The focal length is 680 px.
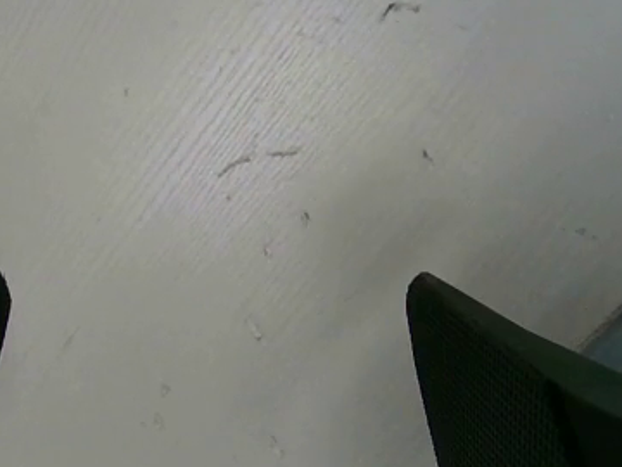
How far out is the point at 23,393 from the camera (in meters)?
0.30

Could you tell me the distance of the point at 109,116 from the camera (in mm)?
267

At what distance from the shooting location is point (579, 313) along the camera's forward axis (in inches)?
9.29

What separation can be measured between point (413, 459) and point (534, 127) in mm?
126

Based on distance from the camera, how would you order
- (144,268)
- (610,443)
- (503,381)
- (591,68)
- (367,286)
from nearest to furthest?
(610,443) → (503,381) → (591,68) → (367,286) → (144,268)

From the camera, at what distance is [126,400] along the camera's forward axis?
0.930 ft

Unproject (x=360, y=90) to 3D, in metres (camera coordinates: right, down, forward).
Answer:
(0.017, -0.051, 0.243)

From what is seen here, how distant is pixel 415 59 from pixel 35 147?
0.16 metres

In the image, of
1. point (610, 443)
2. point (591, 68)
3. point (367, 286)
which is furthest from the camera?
point (367, 286)

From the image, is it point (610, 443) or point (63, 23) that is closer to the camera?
point (610, 443)

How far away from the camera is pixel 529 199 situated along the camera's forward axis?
23.6cm

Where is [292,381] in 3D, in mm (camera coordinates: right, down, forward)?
(-8, 57, 265)

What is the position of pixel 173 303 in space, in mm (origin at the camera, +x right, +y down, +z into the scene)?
(-56, 28, 272)

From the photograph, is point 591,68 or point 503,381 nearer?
point 503,381

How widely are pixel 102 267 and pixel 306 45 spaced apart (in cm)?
12.3

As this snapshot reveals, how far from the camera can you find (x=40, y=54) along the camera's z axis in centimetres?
27.0

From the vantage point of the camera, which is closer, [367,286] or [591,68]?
[591,68]

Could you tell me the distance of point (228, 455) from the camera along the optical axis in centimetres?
27.6

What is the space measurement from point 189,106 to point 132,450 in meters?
0.15

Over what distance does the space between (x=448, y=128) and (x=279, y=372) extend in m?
0.11

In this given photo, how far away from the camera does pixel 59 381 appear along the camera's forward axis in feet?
0.95

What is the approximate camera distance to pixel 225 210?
26.1cm

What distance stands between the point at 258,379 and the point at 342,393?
3.4cm
